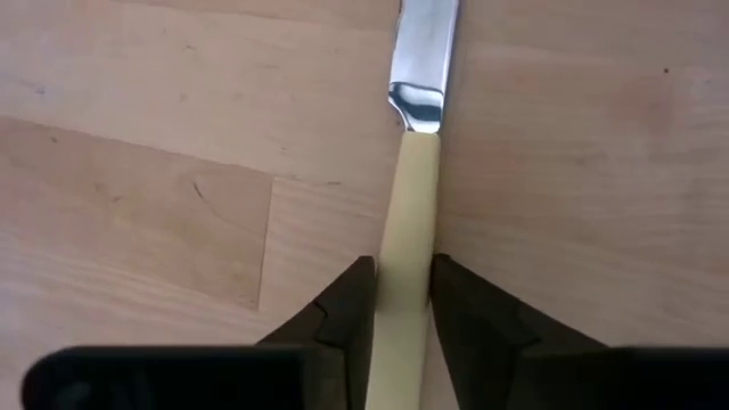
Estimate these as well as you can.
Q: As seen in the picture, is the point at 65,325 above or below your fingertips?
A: below
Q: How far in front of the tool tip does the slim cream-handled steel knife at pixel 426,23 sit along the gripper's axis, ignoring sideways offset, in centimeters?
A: about 0.6 cm
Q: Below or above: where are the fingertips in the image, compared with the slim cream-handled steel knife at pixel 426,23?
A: below
